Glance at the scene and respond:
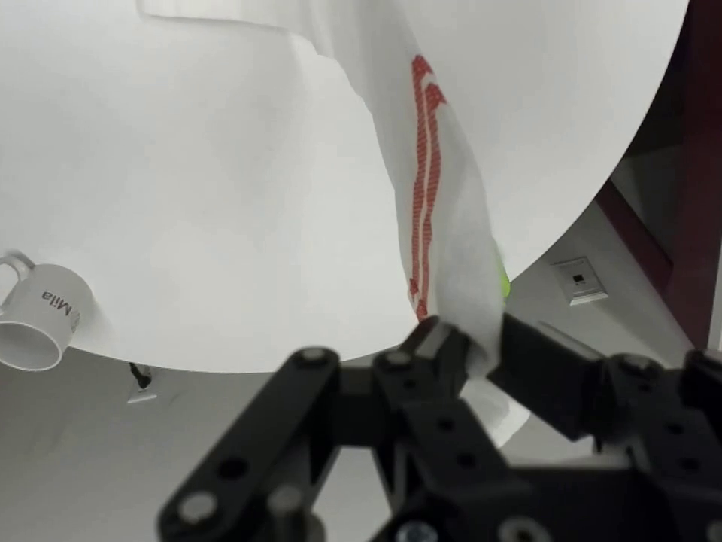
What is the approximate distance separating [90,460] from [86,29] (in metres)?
0.97

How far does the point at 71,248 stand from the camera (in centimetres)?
65.1

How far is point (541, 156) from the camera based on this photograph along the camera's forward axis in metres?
0.57

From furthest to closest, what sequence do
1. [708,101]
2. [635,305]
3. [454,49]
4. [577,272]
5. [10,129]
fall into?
[577,272] > [635,305] > [708,101] > [10,129] > [454,49]

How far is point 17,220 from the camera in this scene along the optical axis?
62.4 centimetres

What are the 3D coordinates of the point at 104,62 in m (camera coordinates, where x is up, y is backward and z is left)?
(0.191, -0.513, 0.235)

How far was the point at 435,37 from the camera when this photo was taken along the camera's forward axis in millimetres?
501

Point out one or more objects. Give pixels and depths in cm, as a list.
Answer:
- towel (467,234): 15.9 cm

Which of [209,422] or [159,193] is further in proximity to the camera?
[209,422]

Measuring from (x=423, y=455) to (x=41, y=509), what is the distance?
1.30 metres

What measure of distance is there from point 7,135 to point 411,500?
2.021 ft

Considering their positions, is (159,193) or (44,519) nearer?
(159,193)

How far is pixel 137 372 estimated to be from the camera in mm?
1250

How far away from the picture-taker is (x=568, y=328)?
0.95 meters

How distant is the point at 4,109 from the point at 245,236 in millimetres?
261

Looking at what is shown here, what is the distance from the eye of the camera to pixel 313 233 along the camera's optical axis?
642mm

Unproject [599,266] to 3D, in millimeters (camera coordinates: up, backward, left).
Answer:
(9, -1031, -451)

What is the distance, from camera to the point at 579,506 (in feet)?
0.28
